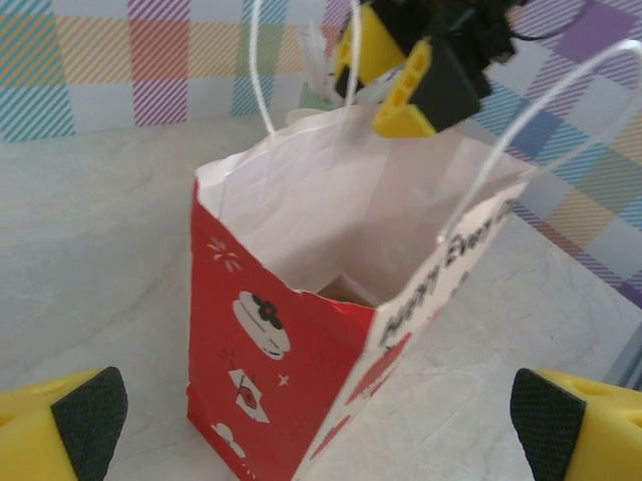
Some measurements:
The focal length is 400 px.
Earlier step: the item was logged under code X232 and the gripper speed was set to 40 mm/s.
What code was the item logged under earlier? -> X232
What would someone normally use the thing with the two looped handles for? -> Carrying gifts or shopping
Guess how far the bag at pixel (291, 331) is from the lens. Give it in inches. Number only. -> 7.1
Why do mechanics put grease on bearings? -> Grease reduces friction and wear so the parts turn smoothly and last longer.
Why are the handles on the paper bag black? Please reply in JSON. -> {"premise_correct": false, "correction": "The bag's handles are white, not black."}
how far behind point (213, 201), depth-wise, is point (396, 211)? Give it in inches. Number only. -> 6.4
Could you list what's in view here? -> Paper bag, checked cloth, pale surface, yellow and black grippers
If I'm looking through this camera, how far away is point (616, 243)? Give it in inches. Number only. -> 28.0
